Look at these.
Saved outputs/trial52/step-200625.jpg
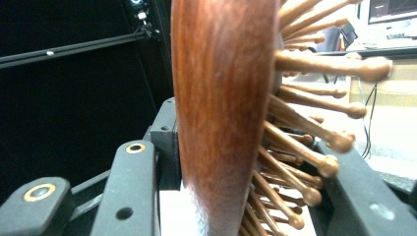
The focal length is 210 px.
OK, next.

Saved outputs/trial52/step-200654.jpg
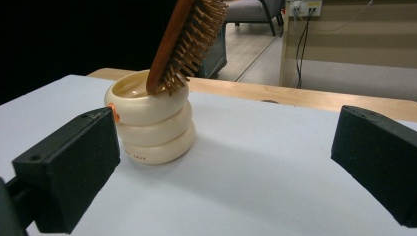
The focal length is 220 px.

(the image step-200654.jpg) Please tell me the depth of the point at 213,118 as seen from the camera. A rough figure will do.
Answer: 14 inches
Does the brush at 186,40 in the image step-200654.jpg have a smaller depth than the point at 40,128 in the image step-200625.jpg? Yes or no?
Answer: Yes
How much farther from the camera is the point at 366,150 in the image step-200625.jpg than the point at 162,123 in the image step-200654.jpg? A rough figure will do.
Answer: 44 inches
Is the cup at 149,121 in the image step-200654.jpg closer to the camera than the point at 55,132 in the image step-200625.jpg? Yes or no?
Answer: Yes
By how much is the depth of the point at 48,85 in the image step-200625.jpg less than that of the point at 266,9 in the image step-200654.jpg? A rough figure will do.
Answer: 83 inches
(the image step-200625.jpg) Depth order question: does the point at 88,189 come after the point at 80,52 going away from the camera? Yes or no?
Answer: No
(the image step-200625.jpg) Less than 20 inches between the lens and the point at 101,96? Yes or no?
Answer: No
